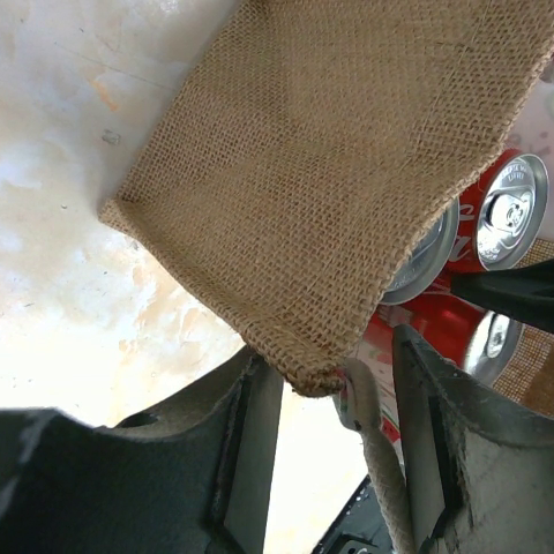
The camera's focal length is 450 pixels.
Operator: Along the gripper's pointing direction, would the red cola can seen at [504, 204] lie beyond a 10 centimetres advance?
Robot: No
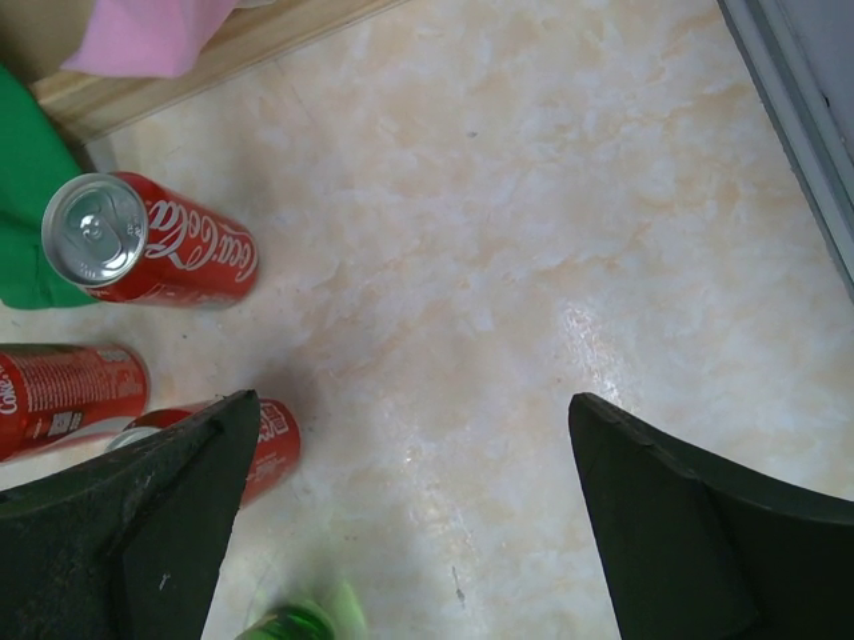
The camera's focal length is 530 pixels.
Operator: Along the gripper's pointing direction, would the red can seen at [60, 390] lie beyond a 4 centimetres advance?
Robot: Yes
